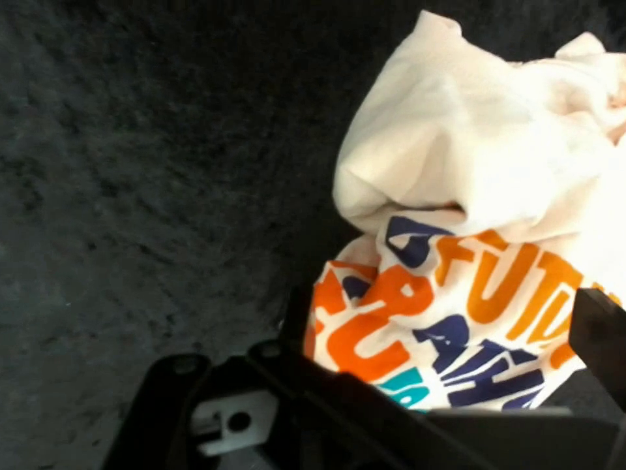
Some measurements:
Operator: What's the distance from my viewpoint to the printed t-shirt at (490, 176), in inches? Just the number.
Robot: 7
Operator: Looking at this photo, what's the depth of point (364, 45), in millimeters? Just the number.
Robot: 245
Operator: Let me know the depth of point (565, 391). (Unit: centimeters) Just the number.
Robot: 31
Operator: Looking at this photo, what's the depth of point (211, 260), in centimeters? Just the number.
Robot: 26
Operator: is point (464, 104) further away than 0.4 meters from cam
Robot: No.
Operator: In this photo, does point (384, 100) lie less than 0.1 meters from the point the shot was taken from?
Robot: No.
